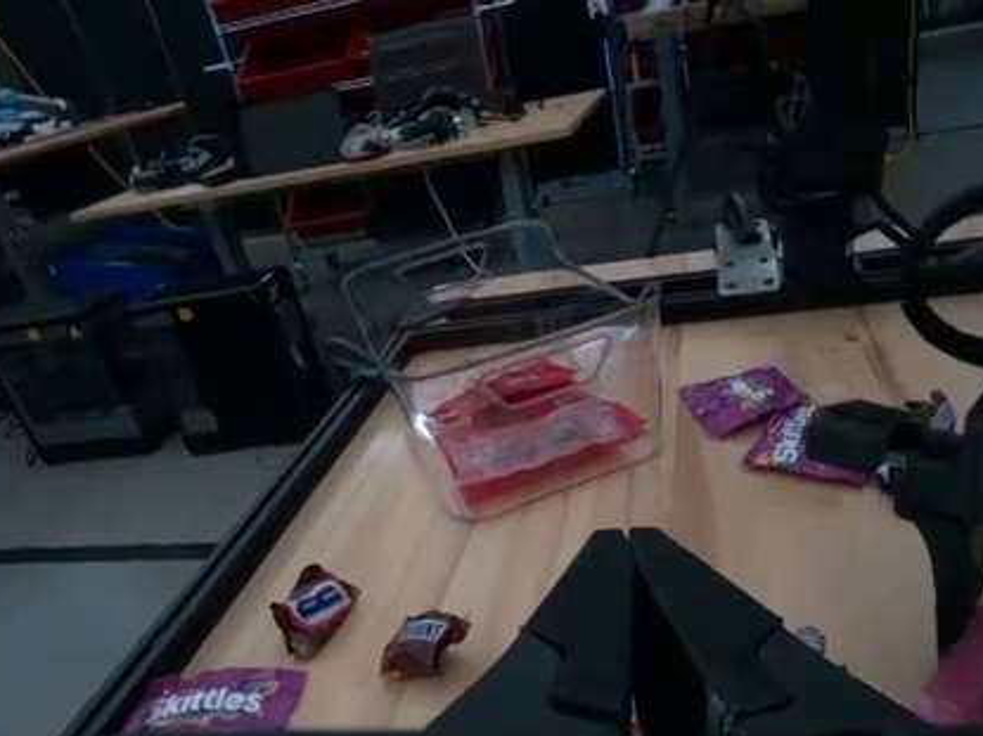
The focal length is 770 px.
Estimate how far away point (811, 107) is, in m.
0.530
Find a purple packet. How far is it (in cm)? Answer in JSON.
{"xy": [733, 401], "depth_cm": 51.5}
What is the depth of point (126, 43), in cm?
380.5
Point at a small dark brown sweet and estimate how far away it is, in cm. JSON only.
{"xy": [432, 630], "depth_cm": 35.2}
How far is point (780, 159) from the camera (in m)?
0.566
